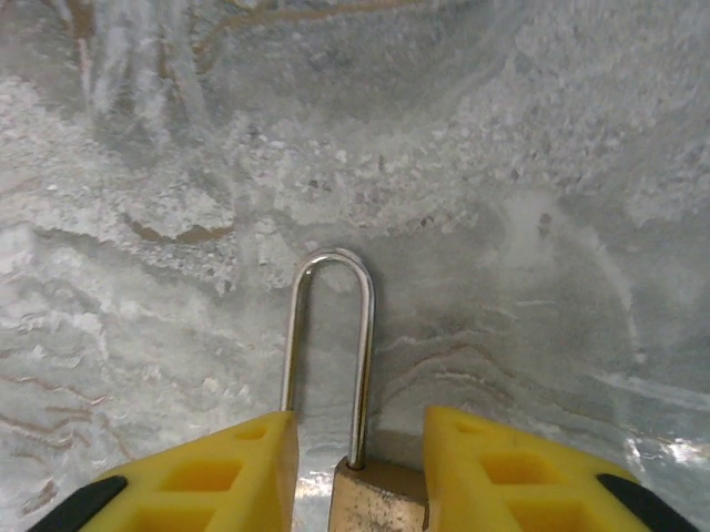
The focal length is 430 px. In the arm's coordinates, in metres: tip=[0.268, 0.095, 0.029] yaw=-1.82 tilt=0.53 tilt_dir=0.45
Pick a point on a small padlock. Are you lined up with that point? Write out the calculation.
Small padlock: at (378, 495)
Spot straight below the gripper: (385, 402)
Error right in the picture ~ 0.001 m
Error up in the picture ~ -0.018 m
Picture right, in the arm's axes = (cos(yaw), sin(yaw)) = (cos(-1.82), sin(-1.82)) = (-0.247, -0.969)
Picture up, in the arm's axes = (-sin(yaw), cos(yaw)) = (0.969, -0.247)
Move = error right * picture right + error up * picture up = 0.001 * (-0.247, -0.969) + (-0.018) * (0.969, -0.247) = (-0.018, 0.003) m
Target = tip + move = (0.268, 0.095) + (-0.018, 0.003) = (0.250, 0.098) m
Length of the move = sqrt((-0.018)**2 + 0.003**2) = 0.018 m
Lined up (within 0.02 m)? 0.018 < 0.02, so yes
